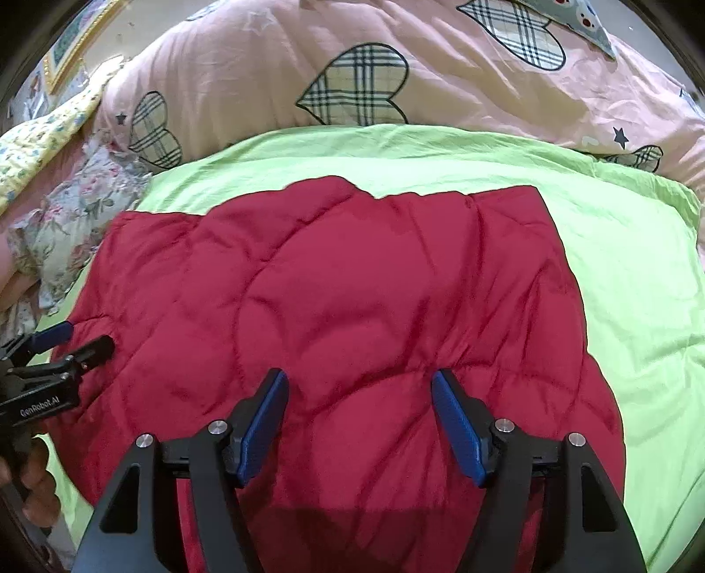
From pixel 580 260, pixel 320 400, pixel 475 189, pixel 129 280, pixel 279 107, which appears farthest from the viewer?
pixel 279 107

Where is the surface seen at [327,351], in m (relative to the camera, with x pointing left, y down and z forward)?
(0.013, 0.021, 0.110)

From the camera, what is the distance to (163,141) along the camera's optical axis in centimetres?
41.9

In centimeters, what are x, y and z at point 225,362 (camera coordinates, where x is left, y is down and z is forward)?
(6.3, 3.0, 11.6)

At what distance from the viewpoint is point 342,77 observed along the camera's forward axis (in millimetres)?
327

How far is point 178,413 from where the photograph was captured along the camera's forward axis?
0.101 m

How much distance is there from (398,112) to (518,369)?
42.8 cm

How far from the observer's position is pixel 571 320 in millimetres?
101

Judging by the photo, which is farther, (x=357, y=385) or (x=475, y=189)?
(x=475, y=189)

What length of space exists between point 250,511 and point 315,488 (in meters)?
0.031

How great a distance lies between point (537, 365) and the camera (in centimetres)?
9.7

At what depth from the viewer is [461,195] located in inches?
6.68

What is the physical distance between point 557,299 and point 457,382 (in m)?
0.070

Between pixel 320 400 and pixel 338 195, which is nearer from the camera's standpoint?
pixel 320 400

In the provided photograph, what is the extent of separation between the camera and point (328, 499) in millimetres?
83

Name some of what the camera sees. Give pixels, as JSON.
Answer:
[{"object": "green sheet", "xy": [639, 287]}]

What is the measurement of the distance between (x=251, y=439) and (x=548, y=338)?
0.123m

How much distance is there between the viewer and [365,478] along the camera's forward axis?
3.35 inches
